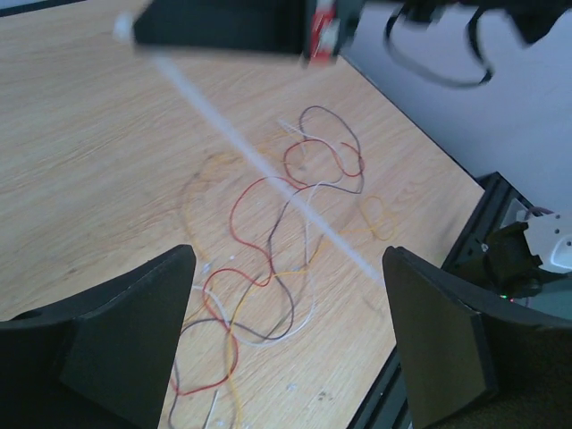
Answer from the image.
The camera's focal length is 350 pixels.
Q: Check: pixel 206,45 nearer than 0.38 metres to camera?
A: yep
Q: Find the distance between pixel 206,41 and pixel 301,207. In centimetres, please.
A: Straight line: 36.5 centimetres.
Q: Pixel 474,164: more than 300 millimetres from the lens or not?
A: yep
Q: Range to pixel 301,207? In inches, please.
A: The camera is 20.4 inches from pixel 301,207.
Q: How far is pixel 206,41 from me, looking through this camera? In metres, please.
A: It's about 0.166 metres away.
